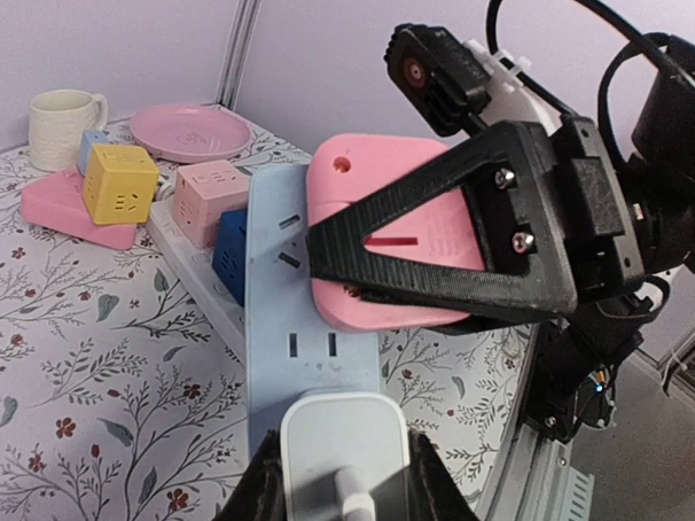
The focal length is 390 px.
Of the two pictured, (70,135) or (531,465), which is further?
(70,135)

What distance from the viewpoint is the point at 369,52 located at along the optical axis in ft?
1.960

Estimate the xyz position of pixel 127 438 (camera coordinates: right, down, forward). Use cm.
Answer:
(-15.5, 12.7, 22.7)

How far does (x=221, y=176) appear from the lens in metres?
0.356

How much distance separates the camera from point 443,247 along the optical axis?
120mm

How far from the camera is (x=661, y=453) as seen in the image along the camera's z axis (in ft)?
1.209

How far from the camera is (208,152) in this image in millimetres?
554

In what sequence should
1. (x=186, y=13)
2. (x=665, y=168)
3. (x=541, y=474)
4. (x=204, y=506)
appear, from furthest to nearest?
(x=186, y=13), (x=541, y=474), (x=204, y=506), (x=665, y=168)

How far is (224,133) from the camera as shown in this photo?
0.610 metres

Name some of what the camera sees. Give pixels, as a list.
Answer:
- white cable block (338,446)

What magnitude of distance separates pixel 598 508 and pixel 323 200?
413mm

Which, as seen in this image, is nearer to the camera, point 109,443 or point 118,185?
point 109,443

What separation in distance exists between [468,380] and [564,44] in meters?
0.473

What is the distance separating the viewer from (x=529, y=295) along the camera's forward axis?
0.108 metres

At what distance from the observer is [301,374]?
0.119 meters

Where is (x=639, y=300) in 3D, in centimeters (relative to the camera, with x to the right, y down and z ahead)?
(29.0, 4.1, 31.3)

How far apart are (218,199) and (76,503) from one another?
0.269 metres

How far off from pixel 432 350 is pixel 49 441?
0.362 metres
